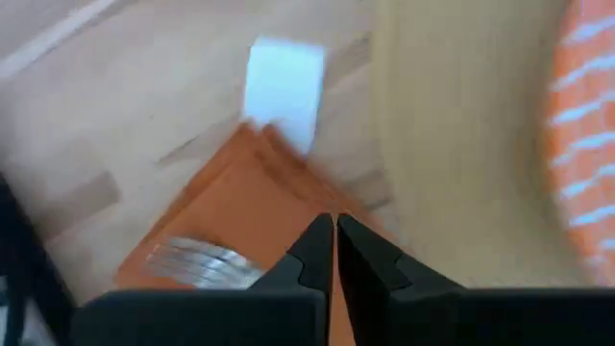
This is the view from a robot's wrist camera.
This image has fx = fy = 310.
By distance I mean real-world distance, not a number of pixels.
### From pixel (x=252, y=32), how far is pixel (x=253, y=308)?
roughly 148 mm

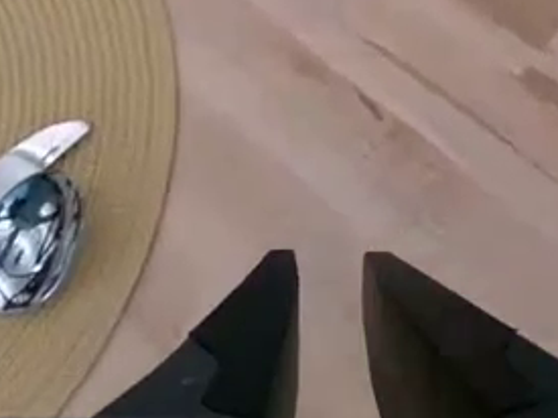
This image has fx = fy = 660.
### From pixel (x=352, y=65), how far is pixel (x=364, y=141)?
roughly 33 mm

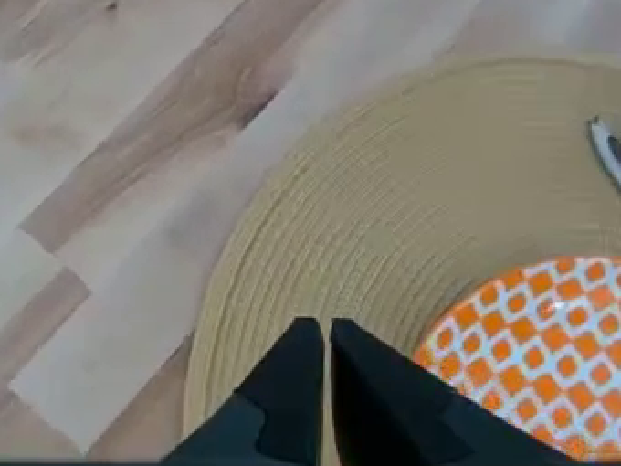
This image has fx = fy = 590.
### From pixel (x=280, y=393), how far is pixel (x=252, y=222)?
roughly 204 mm

